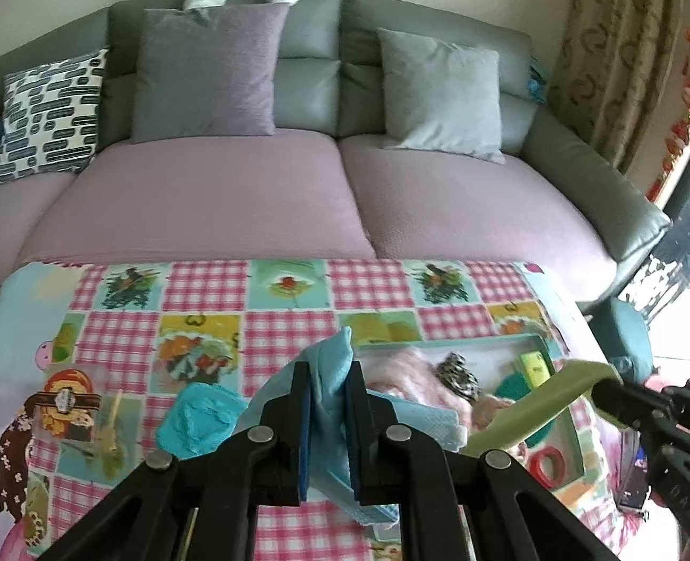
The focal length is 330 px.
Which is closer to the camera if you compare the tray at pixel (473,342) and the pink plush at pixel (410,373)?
The pink plush
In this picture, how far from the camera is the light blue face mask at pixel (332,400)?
Approx. 0.102 metres
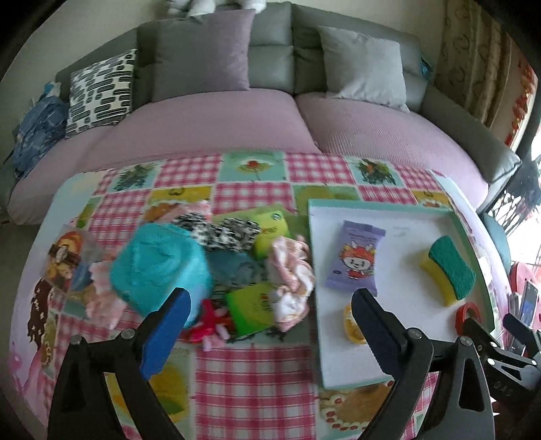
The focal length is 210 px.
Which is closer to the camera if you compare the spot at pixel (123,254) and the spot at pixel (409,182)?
The spot at pixel (123,254)
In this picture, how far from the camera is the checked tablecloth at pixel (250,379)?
Approx. 0.171 metres
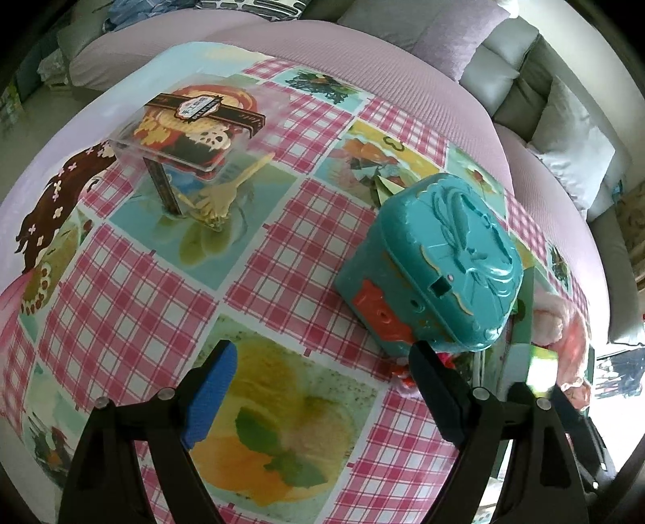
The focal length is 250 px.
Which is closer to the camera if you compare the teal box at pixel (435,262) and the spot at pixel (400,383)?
The teal box at pixel (435,262)
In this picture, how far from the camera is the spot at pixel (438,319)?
Approx. 0.090 metres
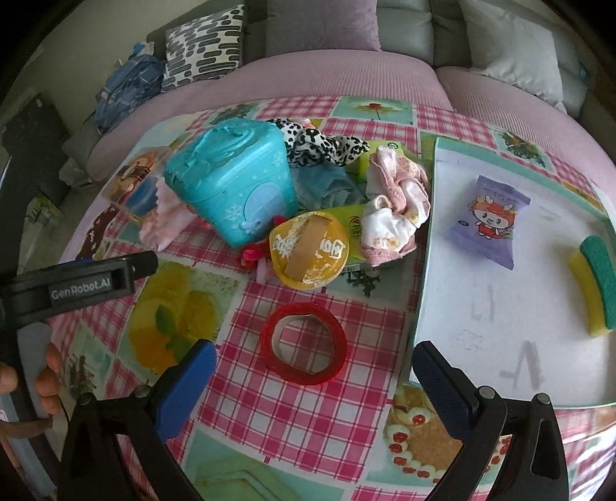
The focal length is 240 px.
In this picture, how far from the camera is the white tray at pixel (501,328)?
Approx. 0.128 metres
